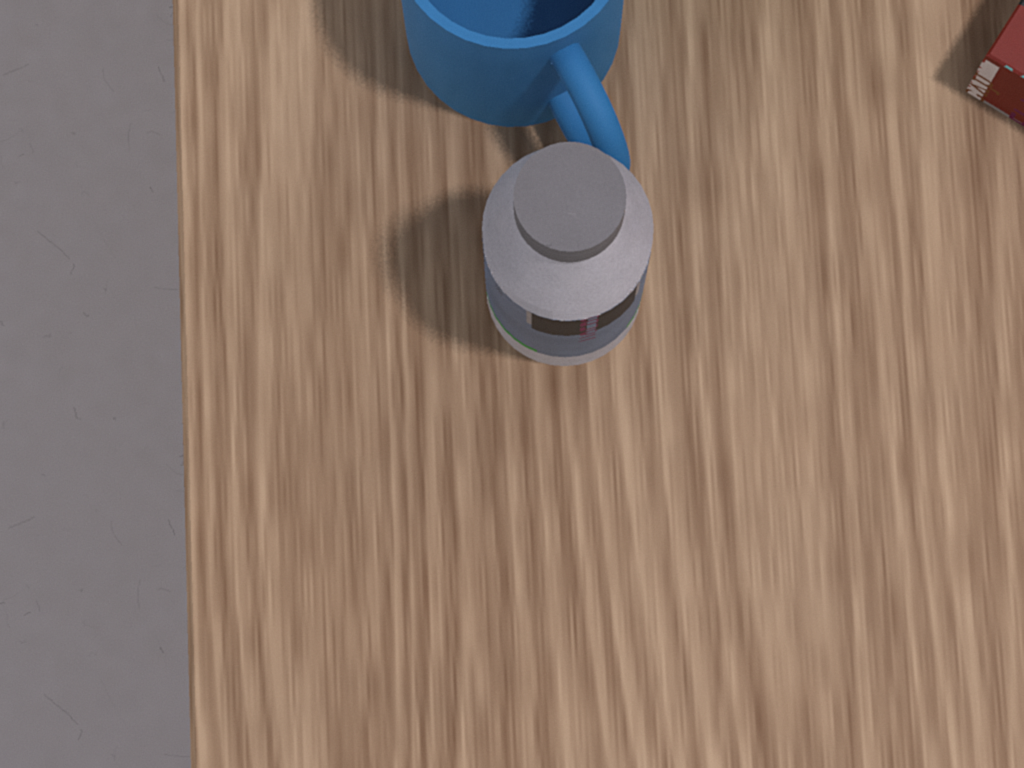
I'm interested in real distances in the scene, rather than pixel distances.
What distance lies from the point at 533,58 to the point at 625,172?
0.159 ft

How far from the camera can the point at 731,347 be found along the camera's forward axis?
817 millimetres

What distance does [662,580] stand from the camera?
80.5cm

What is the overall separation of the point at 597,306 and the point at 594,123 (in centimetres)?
5.8

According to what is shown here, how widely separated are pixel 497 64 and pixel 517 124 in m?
0.063

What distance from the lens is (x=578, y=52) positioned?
76.1cm

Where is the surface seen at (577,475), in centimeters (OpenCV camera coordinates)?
(2.0, 2.8, 81.0)

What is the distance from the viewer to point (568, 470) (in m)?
0.811

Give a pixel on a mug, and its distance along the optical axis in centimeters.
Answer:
(522,65), 76.6 centimeters

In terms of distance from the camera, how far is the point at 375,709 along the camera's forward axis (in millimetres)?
798

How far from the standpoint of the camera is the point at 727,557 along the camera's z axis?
80.6 centimetres

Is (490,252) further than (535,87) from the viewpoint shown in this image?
No

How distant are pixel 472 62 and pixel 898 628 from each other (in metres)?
0.213

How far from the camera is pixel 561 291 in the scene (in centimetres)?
72.9

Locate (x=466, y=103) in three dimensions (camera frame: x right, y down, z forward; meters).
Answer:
(-0.014, -0.086, 0.816)

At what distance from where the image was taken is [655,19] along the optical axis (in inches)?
32.91

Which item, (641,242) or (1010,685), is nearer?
(641,242)

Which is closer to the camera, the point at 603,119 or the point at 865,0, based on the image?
the point at 603,119
